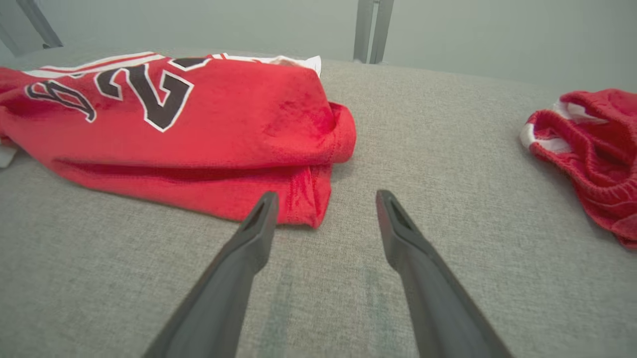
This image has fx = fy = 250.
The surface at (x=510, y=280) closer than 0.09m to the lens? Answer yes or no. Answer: no
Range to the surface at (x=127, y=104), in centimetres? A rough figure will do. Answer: 19cm
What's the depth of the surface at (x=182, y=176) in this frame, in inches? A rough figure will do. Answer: 7in
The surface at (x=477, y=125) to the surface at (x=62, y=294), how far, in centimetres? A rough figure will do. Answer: 34cm
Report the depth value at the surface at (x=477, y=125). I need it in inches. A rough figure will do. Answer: 9in
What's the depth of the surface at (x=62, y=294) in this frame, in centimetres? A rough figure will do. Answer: 14cm
